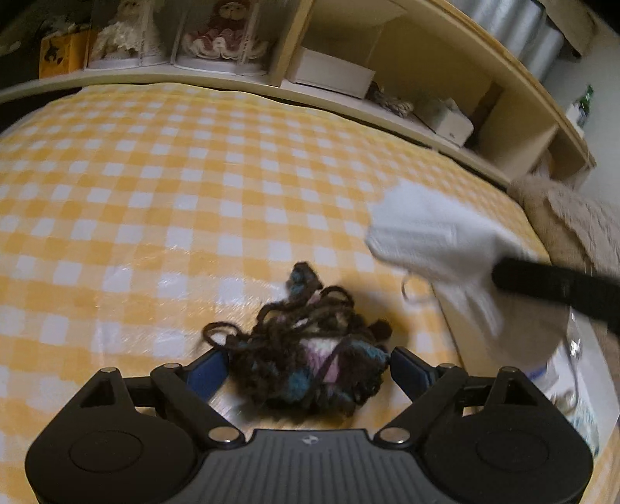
Prompt: Checking: how far is the yellow checked bed cover at (154, 193) from my camera right now? I need it in cm. Format: JSON
Response: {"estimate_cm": 20.8}

Prompt: Which is further into the scene, the surface at (207, 490) or the surface at (496, 128)? Format: JSON
Response: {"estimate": "surface at (496, 128)"}

Prompt: Check the photo: how much farther is the surface at (528, 142) than the surface at (478, 233)? I need it in cm. Format: JSON
Response: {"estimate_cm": 45.6}

Prompt: Give me the range from the camera to the surface at (202, 150). I need it in cm. Format: JSON
Response: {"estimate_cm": 26.4}

Prompt: Would you say the surface at (332, 203) or the surface at (338, 456) is farther from the camera? Format: JSON
Response: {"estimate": "surface at (332, 203)"}

Prompt: Give me the direct distance from the yellow checked bed cover at (154, 193) to the surface at (496, 128). I need it in cm. Format: JSON
Response: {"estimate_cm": 95.3}

